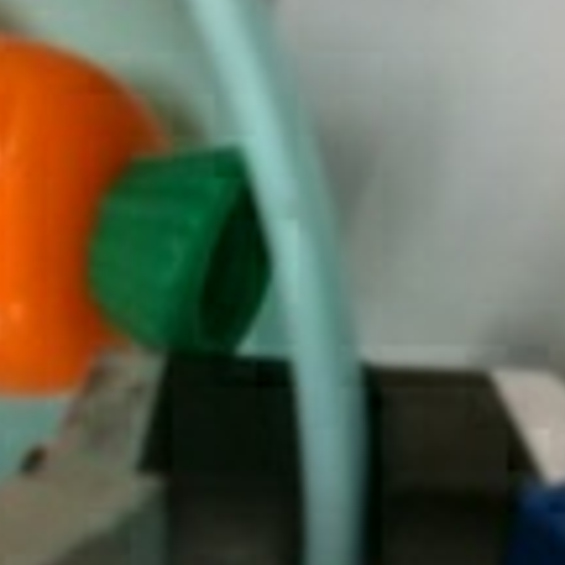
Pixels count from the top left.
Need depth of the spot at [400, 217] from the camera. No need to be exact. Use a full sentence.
Relative to the camera, the spot at [400, 217] sits at a depth of 253 mm.
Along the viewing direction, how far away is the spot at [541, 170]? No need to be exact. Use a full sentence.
The distance from the camera to the spot at [541, 170] is 248 mm.
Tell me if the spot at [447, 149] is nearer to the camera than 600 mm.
yes
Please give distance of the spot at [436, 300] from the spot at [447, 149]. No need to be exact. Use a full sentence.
The actual distance between the spot at [436, 300] and the spot at [447, 149] is close to 48 mm.
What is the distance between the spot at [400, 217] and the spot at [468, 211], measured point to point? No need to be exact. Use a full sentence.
The distance from the spot at [400, 217] to the spot at [468, 211] is 21 mm.
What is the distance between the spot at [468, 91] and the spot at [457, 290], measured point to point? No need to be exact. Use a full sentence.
The real-world distance between the spot at [468, 91] and the spot at [457, 290] is approximately 62 mm.
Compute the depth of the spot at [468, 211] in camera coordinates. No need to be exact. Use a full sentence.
The distance from the camera to the spot at [468, 211] is 251 mm.
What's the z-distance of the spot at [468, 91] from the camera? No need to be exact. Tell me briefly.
The depth of the spot at [468, 91] is 249 mm.
